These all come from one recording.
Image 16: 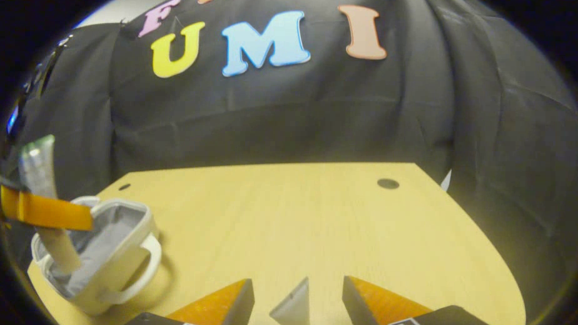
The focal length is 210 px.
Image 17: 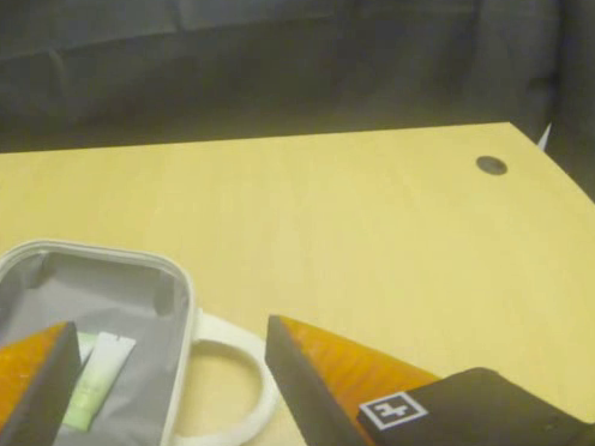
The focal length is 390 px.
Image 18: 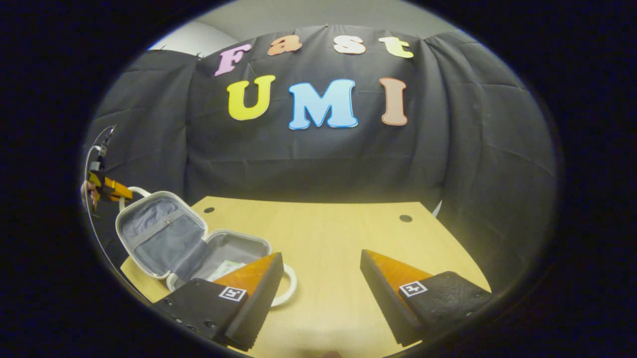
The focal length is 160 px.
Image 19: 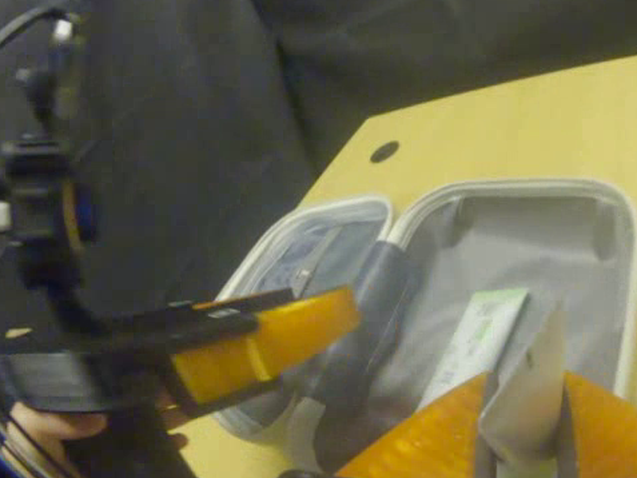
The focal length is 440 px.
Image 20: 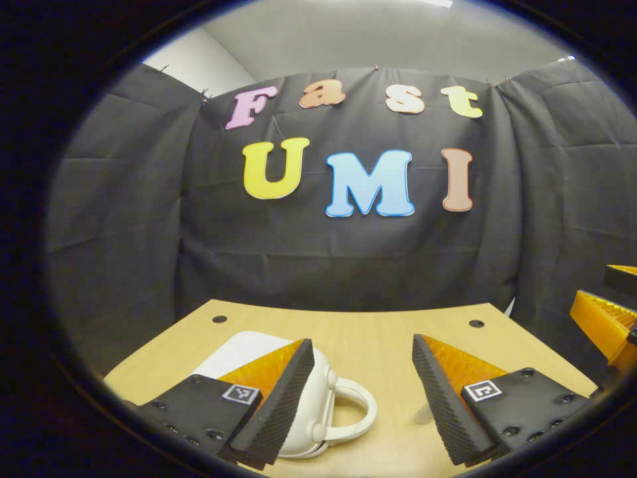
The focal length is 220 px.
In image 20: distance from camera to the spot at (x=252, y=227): 32 inches
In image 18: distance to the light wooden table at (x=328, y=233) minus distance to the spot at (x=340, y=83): -7 inches
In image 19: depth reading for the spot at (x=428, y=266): 14 inches
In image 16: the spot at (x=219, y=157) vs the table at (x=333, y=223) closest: The table at (x=333, y=223)
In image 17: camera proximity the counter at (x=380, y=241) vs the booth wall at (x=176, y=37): The counter
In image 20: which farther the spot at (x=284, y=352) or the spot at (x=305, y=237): The spot at (x=305, y=237)
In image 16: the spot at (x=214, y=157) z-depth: 30 inches
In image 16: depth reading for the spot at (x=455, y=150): 22 inches
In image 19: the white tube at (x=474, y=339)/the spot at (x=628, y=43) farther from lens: The spot at (x=628, y=43)
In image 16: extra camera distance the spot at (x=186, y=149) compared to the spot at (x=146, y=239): 22 inches
